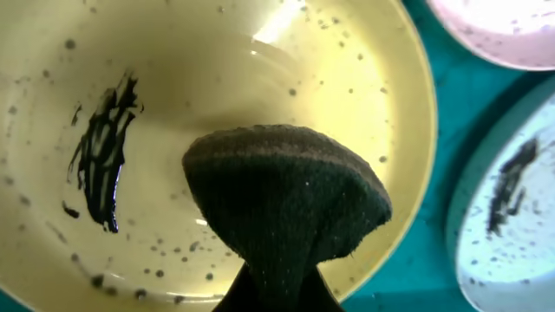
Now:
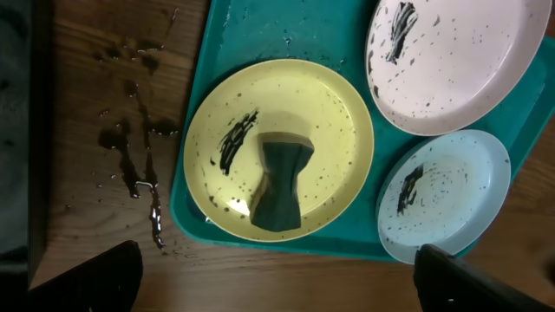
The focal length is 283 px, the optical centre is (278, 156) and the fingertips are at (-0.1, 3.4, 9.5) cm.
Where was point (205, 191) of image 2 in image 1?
[79, 271]
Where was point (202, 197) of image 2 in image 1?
[74, 283]
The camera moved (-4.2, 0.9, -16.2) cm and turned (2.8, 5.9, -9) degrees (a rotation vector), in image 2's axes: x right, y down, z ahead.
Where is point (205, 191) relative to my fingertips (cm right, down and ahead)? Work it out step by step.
In image 1: (79, 271)
Lens distortion: small
Corrected for the turn = (79, 271) rotated by (-2.8, -5.9, 9) degrees = (8, 260)
Parallax in x = 8 − 205 = -197 px
Pixels from centre = 8 − 278 = -270 px
Depth = (focal length × move right − pixels from centre × move ahead) / parallax = (283 × (-4.2) − (-270) × (-16.2)) / (-197) = (-1188.6 − 4374) / (-197) = -5562.6 / (-197) = 28.2 cm
Right of the camera = (x − centre x) × depth / focal length = (205 − 278) × 28.2 / 283 = -7.3 cm
Down from the camera = (y − centre y) × depth / focal length = (191 − 156) × 28.2 / 283 = 3.5 cm
From the fingertips = (right, down, depth) − fingertips = (-7.3, 3.5, 28.2) − (-0.1, 3.4, 9.5) = (-7.2, 0.1, 18.7) cm
Between the fingers? no
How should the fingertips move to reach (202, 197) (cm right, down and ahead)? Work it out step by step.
In image 1: (74, 283)
Lens distortion: small
Corrected for the turn = (74, 283) rotated by (-2.8, -5.9, 9) degrees = (-1, 272)
Parallax in x = -1 − 202 = -203 px
Pixels from centre = -1 − 278 = -279 px
Depth = (focal length × move right − pixels from centre × move ahead) / parallax = (283 × (-4.2) − (-279) × (-16.2)) / (-203) = (-1188.6 − 4519.8) / (-203) = -5708.4 / (-203) = 28.1 cm
Right of the camera = (x − centre x) × depth / focal length = (202 − 278) × 28.1 / 283 = -7.5 cm
Down from the camera = (y − centre y) × depth / focal length = (197 − 156) × 28.1 / 283 = 4.1 cm
From the fingertips = (right, down, depth) − fingertips = (-7.5, 4.1, 28.1) − (-0.1, 3.4, 9.5) = (-7.4, 0.7, 18.6) cm
Between the fingers? no
